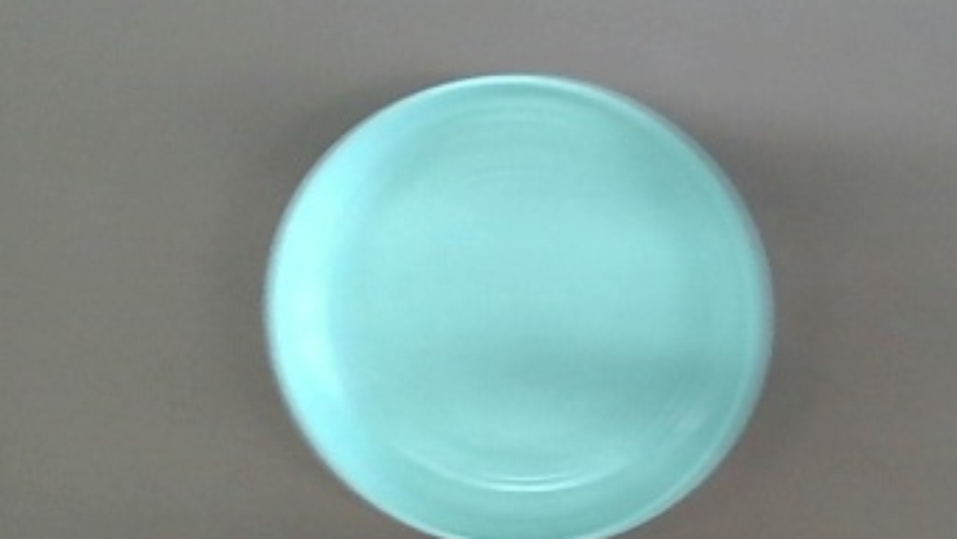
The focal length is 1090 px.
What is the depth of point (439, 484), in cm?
46.6
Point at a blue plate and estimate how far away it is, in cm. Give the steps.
Pixel: (523, 315)
Opposite edges: (268, 313), (770, 313)
Apparent size = 770 - 268 = 502 px
True size ≈ 20.0 cm
Depth = focal length * true size / apparent size = 1090 * 20.0 / 502 = 43.4 cm
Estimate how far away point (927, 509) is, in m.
0.478
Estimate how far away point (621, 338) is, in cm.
45.7
